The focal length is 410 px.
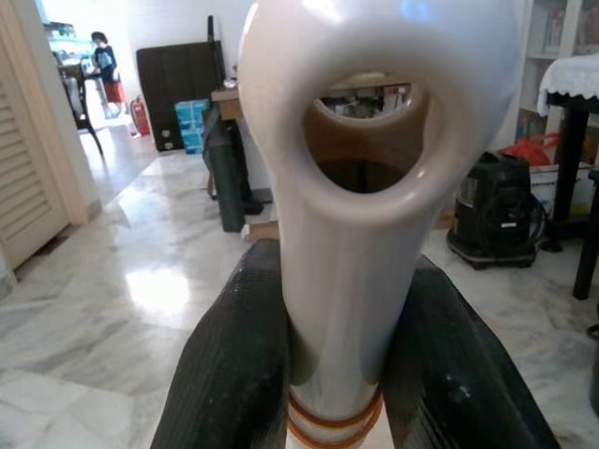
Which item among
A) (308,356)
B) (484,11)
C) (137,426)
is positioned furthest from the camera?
(137,426)

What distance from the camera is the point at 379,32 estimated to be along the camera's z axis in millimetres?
51

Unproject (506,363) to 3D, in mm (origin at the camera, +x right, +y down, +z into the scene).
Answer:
(32, 22, 63)

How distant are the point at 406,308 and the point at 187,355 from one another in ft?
0.126

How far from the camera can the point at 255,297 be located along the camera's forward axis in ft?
0.227

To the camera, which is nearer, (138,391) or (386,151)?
(386,151)

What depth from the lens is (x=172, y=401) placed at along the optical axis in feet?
0.199

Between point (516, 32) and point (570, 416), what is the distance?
115.4cm

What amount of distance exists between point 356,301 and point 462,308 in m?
0.022

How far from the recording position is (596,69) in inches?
46.78

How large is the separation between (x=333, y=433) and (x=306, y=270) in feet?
0.165

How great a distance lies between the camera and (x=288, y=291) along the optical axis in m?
0.067

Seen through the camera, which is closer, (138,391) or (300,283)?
(300,283)

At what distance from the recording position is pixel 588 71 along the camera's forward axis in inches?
47.85

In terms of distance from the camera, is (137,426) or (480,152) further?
(137,426)

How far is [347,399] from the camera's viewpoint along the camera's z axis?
0.081m

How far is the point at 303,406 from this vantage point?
0.085m

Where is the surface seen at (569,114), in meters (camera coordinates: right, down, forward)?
(0.913, -0.373, 1.370)

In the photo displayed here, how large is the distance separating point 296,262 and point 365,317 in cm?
1.5

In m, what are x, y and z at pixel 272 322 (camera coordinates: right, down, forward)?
(-0.004, 0.016, 0.065)

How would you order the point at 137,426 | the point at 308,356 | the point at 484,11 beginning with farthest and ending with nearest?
1. the point at 137,426
2. the point at 308,356
3. the point at 484,11

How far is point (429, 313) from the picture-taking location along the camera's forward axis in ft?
0.228

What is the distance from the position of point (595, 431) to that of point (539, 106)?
1.035 m
